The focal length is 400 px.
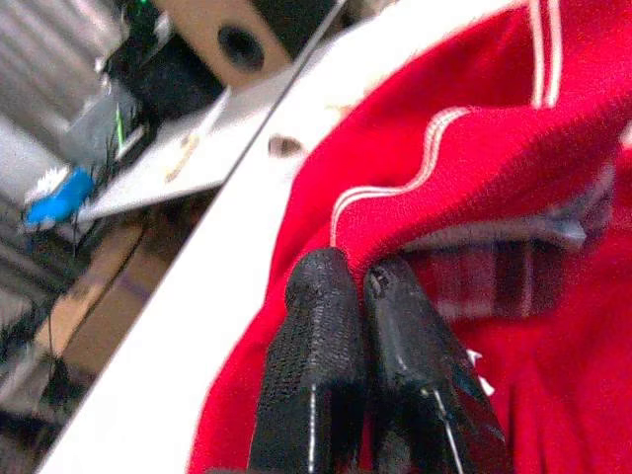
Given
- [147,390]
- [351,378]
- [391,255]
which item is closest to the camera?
[351,378]

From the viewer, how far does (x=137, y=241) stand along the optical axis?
115.1cm

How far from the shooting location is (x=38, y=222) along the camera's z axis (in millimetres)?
1164

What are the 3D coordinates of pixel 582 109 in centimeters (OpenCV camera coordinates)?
(4.2, -2.1, 6.4)

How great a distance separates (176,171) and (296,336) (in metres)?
0.828

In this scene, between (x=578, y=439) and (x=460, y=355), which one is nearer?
(x=460, y=355)

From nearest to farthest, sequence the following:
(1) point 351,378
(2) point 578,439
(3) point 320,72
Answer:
(1) point 351,378
(2) point 578,439
(3) point 320,72

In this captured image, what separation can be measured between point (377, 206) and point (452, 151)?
0.020m

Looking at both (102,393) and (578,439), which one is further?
(102,393)

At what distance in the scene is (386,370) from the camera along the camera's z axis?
6.0 cm

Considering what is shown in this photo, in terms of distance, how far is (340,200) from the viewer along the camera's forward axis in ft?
0.422

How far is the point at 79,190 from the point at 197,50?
56.6 cm

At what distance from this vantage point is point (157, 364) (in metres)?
0.435

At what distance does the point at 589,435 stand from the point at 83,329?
112.3 cm

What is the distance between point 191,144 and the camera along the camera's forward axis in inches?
34.04

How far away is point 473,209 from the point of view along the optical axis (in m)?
0.076

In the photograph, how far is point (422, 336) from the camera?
6.2 centimetres

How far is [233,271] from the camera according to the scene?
0.463 m

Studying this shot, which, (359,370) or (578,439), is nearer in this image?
(359,370)

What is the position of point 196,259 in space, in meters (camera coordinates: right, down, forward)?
(-0.166, 0.031, 0.541)

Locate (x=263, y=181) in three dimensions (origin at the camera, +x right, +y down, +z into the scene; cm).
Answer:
(-7.9, -7.8, 56.8)

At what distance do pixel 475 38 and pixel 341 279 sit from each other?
8.2 cm

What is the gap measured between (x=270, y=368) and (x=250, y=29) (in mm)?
879
